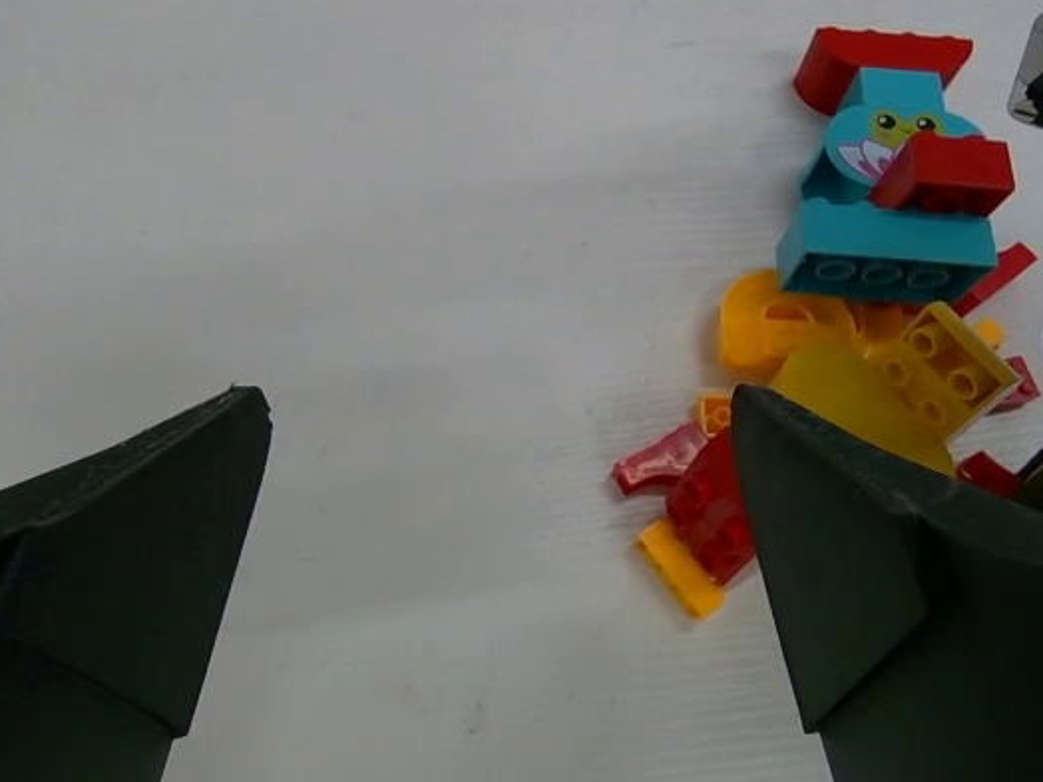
Query: Suppose the picture is drawn on a screen starting at its top row. Which shows up first, the small red block @ (984,466) or the small red plastic brick @ (940,176)?
1: the small red plastic brick
2: the small red block
Result: 1
Query: To set a sponge in the opposite half of the image from the small red plastic brick @ (940,176), should the robot put it in the right or left half?
1: left
2: right
Result: 1
Query: Would pulling the small red plastic brick @ (940,176) to the left bring it closer to the centre of the photo?
1: yes
2: no
Result: 1
